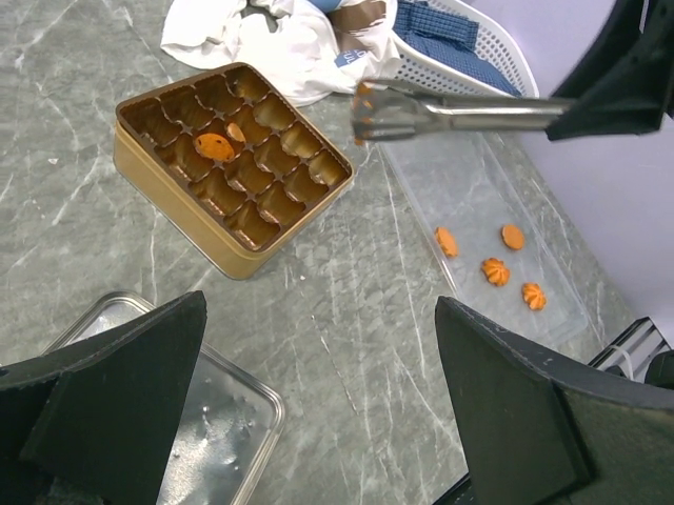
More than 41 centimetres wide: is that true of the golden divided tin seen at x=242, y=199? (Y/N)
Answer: N
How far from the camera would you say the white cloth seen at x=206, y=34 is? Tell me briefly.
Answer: Looks like 49.9 centimetres.
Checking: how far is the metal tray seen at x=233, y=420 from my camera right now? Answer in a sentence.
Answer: It's roughly 34.5 centimetres from the lens.
